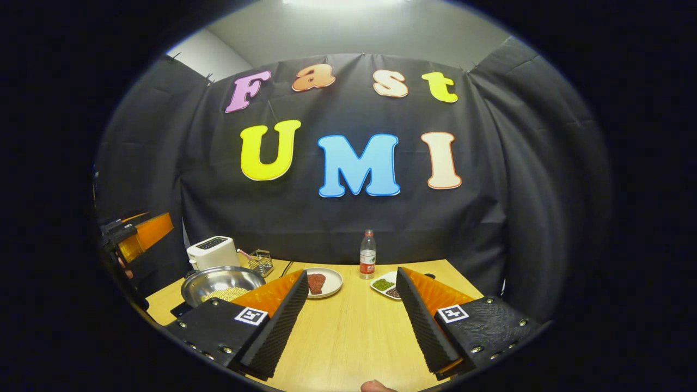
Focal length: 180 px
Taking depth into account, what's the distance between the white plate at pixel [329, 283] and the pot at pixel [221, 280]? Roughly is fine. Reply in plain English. About 405 mm.
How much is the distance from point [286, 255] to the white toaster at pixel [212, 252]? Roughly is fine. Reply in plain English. approx 384 mm
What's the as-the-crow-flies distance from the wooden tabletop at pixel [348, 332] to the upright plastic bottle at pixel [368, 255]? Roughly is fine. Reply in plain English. About 339 mm.
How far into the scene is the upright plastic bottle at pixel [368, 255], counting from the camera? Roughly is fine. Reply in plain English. Maybe 621 mm.
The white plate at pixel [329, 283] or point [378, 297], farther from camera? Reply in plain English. Farther: the white plate at pixel [329, 283]
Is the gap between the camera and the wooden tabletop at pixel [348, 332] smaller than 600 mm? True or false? True
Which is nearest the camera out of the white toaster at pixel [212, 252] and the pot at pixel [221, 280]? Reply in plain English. The pot, it seems.
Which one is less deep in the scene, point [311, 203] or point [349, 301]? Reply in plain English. Point [349, 301].
